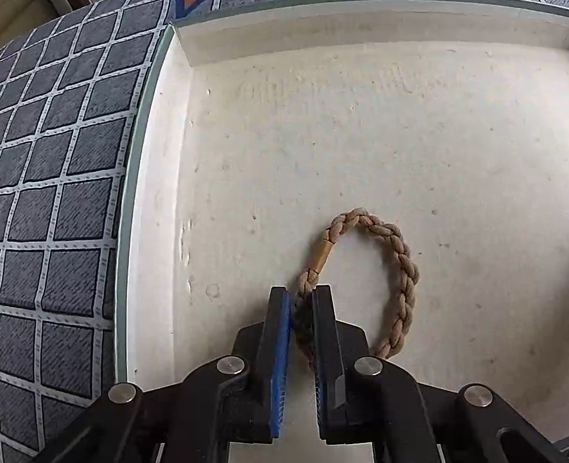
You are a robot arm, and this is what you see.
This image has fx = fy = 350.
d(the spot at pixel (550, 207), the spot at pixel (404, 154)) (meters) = 0.076
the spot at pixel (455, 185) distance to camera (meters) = 0.140
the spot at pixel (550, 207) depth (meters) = 0.128
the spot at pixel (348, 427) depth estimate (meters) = 0.064
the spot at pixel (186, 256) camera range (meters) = 0.147
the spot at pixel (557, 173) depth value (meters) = 0.133
